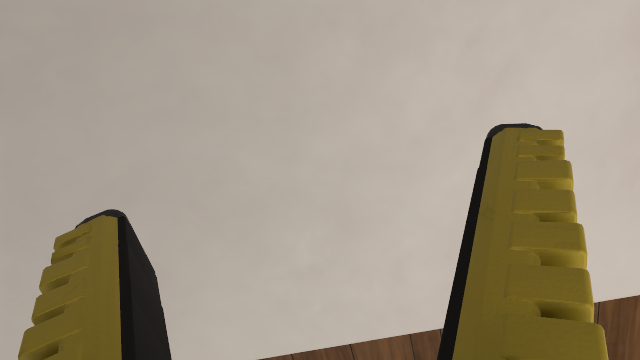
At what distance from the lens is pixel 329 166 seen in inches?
14.81

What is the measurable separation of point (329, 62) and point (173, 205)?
18.2 cm

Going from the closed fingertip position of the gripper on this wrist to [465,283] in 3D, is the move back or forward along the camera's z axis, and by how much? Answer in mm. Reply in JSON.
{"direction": "back", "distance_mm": 60}

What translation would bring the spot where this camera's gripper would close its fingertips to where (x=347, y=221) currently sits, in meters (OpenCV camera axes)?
(0.028, 0.028, 0.262)

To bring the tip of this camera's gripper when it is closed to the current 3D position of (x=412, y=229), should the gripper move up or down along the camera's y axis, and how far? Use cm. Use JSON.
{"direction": "down", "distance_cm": 3.5}

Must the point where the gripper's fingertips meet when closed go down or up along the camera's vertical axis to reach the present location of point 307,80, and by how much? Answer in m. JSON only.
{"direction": "up", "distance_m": 0.084}

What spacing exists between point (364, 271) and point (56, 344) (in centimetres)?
35.6

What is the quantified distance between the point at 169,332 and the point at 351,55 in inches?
12.99

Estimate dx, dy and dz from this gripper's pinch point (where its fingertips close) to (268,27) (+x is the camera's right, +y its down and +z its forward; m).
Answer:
(-0.033, -0.118, 0.184)

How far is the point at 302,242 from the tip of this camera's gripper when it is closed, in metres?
0.28

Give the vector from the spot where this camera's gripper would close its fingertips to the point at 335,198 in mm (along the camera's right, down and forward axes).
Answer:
(17, 7, 251)

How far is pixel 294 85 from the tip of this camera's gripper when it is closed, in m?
0.22

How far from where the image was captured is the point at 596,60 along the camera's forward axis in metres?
0.34

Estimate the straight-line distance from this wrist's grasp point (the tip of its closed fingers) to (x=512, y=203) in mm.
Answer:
64

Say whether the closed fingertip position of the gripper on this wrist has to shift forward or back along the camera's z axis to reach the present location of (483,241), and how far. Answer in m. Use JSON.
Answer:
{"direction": "back", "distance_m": 0.054}

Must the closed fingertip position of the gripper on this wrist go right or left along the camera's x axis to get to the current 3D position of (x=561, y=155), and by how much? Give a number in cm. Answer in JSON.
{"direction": "right", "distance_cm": 6.0}

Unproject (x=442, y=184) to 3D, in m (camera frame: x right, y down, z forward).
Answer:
(0.104, 0.004, 0.385)

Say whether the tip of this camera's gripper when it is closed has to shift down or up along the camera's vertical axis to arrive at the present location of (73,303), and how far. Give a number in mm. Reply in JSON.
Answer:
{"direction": "down", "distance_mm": 18}

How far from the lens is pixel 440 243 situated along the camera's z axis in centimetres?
41.4

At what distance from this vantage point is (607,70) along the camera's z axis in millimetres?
340
